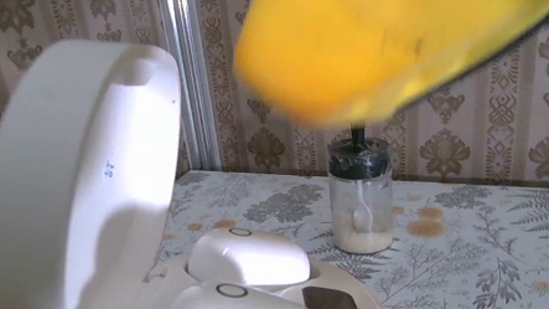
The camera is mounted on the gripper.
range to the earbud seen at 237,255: 7.9 cm
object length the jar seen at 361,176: 11.4 cm
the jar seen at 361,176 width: 6.3 cm
